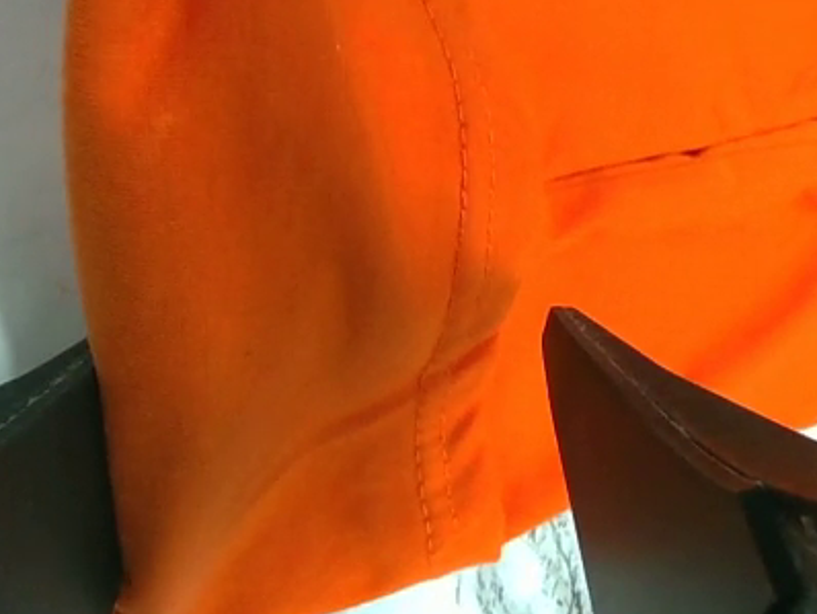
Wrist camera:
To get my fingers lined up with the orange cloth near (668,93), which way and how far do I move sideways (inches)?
right by 3.3
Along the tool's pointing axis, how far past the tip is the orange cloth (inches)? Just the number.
3.4
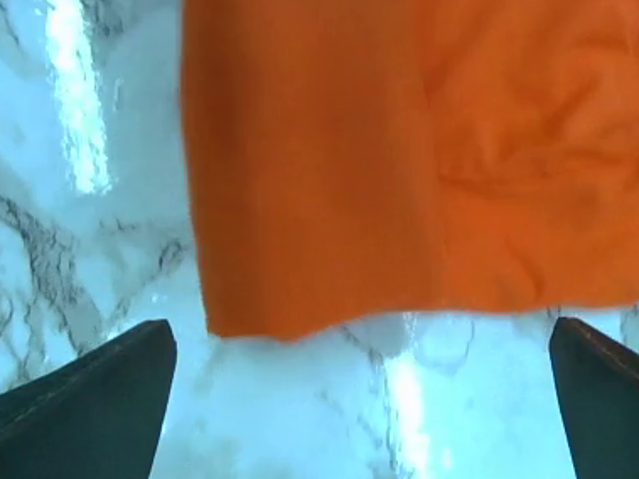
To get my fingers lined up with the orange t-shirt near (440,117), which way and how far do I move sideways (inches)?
right by 1.1
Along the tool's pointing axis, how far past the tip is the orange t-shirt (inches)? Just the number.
4.9
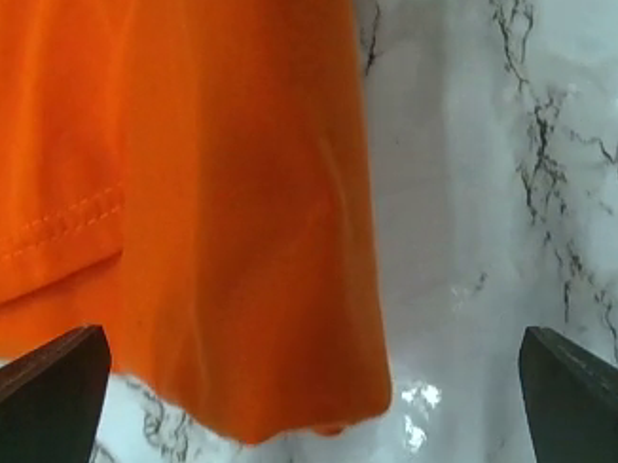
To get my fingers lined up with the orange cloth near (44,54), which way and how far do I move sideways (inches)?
left by 3.2
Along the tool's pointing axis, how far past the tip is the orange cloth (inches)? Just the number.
4.0
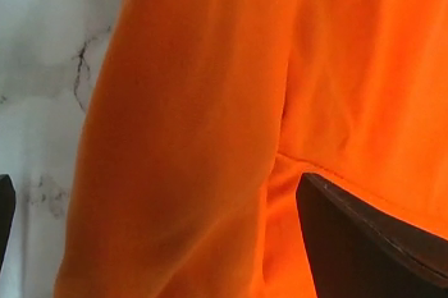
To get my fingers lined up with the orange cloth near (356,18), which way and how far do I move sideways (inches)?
right by 3.1
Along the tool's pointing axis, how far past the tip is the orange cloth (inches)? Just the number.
3.0
